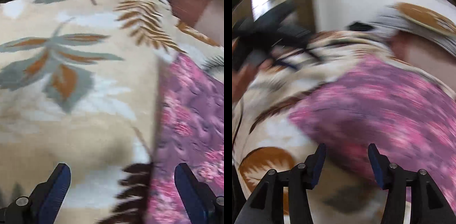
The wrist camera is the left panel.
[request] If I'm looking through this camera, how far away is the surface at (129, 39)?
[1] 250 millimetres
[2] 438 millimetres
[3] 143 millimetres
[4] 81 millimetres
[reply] [1]
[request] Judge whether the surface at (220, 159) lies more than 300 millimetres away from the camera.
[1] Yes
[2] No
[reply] [2]
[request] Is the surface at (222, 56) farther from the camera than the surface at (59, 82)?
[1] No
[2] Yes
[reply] [2]
